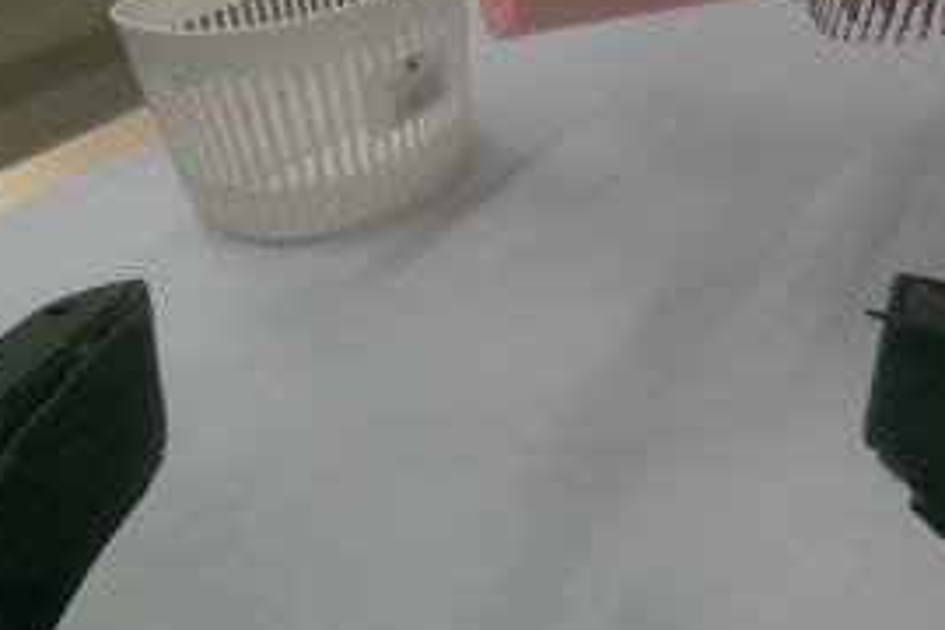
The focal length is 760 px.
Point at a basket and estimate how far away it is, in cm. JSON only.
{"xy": [295, 43], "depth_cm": 27.9}
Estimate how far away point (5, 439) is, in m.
0.063
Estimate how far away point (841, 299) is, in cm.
27.5
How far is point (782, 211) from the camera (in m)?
0.322
